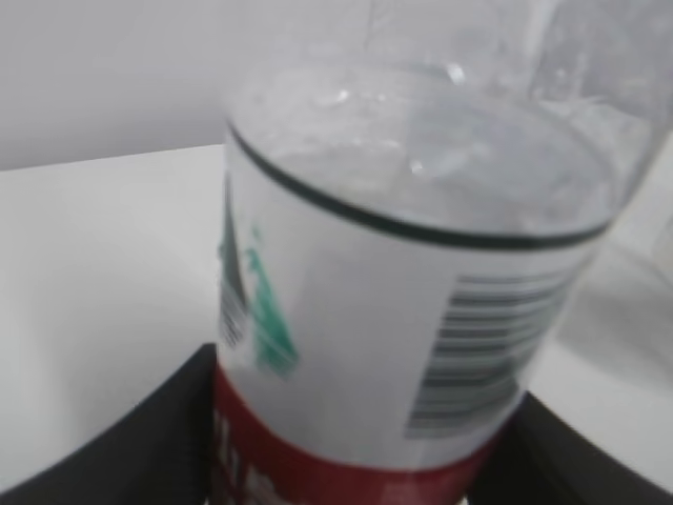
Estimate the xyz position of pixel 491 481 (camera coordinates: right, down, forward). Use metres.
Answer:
(0.028, 0.045, 0.097)

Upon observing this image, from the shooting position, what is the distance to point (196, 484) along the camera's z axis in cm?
9.5

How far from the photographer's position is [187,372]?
10.1 centimetres

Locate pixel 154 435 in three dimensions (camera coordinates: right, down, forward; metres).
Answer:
(-0.029, 0.031, 0.081)

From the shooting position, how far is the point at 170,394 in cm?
9.2

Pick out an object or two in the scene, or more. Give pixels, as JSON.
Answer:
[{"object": "bottle", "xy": [410, 274]}]

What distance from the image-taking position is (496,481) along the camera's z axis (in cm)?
9.5

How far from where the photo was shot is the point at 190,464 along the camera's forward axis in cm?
9.2

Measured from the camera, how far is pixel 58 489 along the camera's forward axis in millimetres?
66

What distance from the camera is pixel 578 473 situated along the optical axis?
0.073 meters

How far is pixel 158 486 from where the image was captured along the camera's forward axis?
0.077 m
